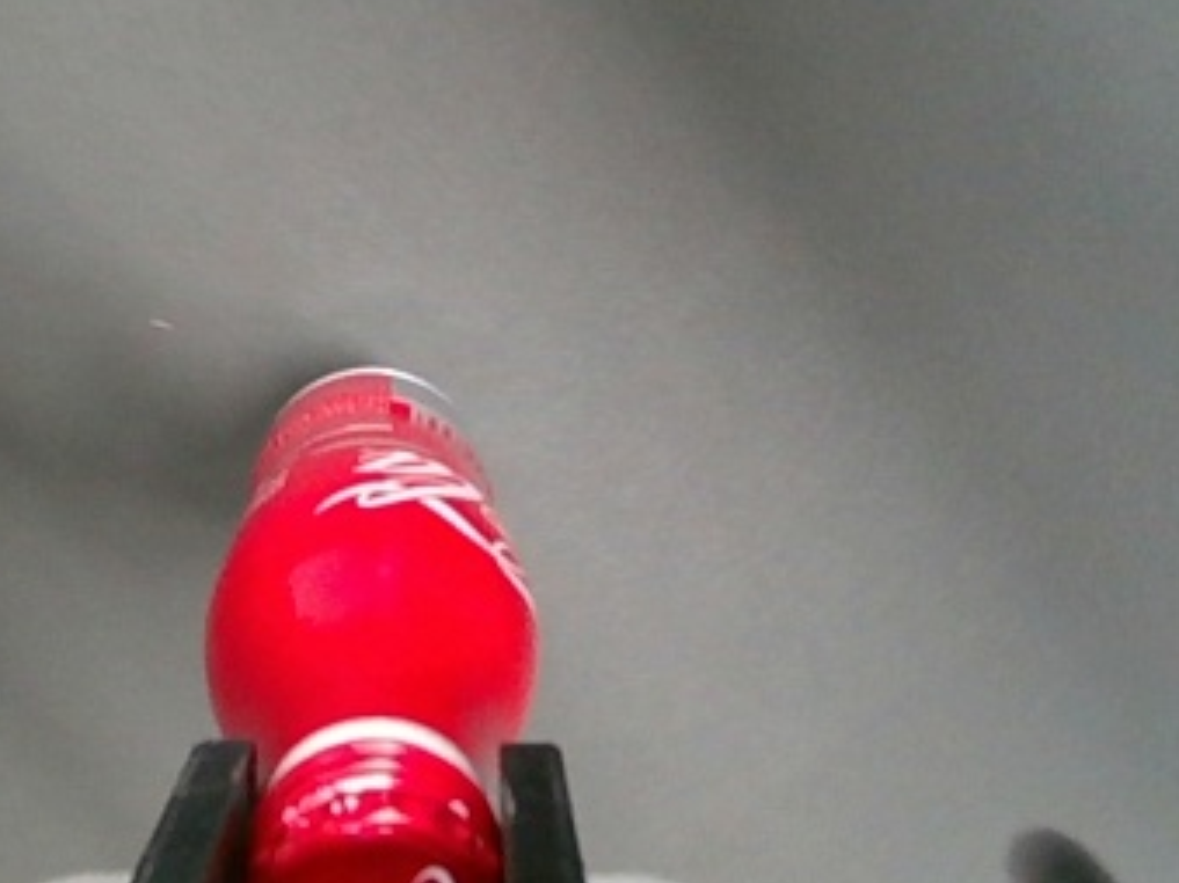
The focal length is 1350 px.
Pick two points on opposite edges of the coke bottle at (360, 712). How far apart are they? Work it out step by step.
True size ~ 3.9 cm
Edge pixels: (213, 712), (526, 712)
Size in the image = 526 - 213 = 313 px
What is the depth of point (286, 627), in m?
0.163
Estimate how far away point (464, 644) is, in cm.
16.2
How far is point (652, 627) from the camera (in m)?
0.353
